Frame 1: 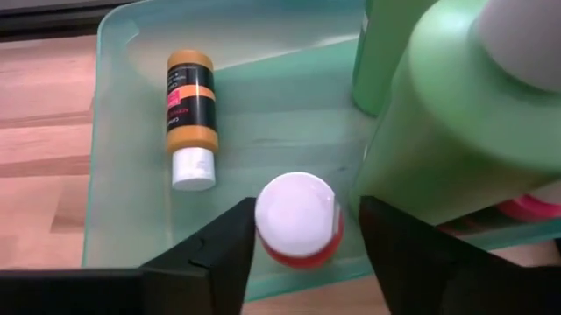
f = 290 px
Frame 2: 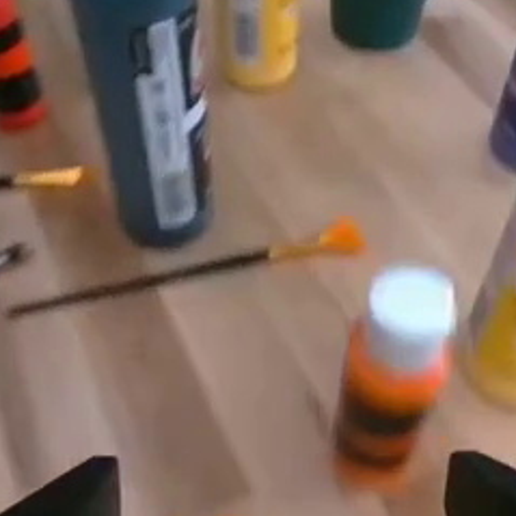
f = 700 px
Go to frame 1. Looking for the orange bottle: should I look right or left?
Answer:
left
